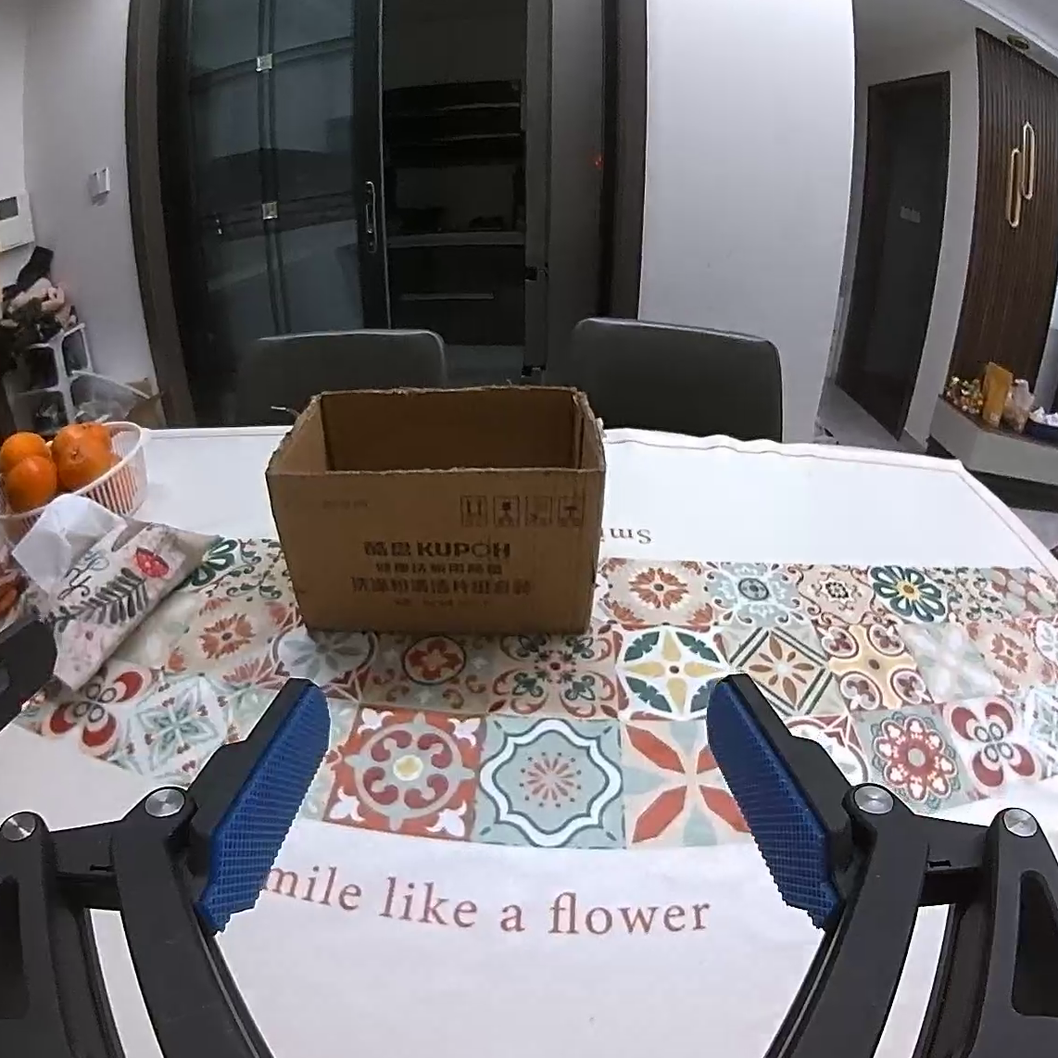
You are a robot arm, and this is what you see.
Hooking the fabric tissue pouch and towing it rightward across the picture would take it which way, away from the centre or toward the centre? Answer: Toward the centre.
Should the camera pan right to bring the patterned cloth at <951, 688> to the centre of the shot? Answer: Yes.
